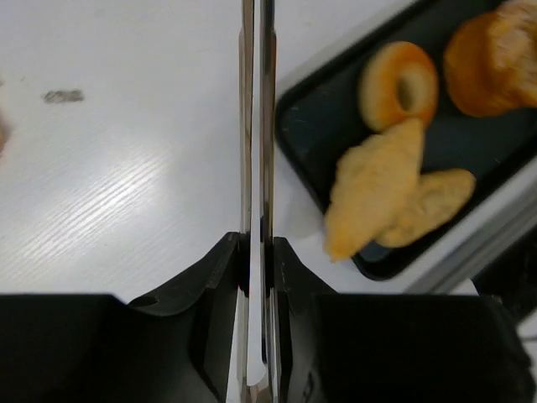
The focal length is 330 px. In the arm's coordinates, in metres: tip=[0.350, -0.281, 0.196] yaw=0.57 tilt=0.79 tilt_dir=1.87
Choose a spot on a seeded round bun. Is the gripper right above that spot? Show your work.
Seeded round bun: at (492, 54)
Where the gripper would land: (213, 198)
Error right in the picture ≈ 0.261 m
Error up in the picture ≈ 0.143 m
Picture right, in the arm's axes = (cos(yaw), sin(yaw)) = (cos(0.57), sin(0.57)) = (0.842, 0.540)
Picture up, in the arm's axes = (-sin(yaw), cos(yaw)) = (-0.540, 0.842)
Move = error right × picture right + error up × picture up = 0.261 × (0.842, 0.540) + 0.143 × (-0.540, 0.842) = (0.143, 0.261) m
Target = tip + move = (0.350, -0.281) + (0.143, 0.261) = (0.493, -0.020) m
Distance to move = √(0.143² + 0.261²) = 0.298 m
Lined up (within 0.02 m)? 0.298 ≥ 0.02, so no
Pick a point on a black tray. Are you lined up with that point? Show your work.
Black tray: at (301, 138)
Where the gripper would land: (213, 198)
Error right in the picture ≈ 0.092 m
Error up in the picture ≈ 0.062 m
Picture right, in the arm's axes = (cos(yaw), sin(yaw)) = (cos(0.57), sin(0.57)) = (0.842, 0.540)
Picture up, in the arm's axes = (-sin(yaw), cos(yaw)) = (-0.540, 0.842)
Move = error right × picture right + error up × picture up = 0.092 × (0.842, 0.540) + 0.062 × (-0.540, 0.842) = (0.044, 0.102) m
Target = tip + move = (0.350, -0.281) + (0.044, 0.102) = (0.394, -0.179) m
Distance to move = √(0.044² + 0.102²) = 0.111 m
Lined up (within 0.02 m)? 0.111 ≥ 0.02, so no
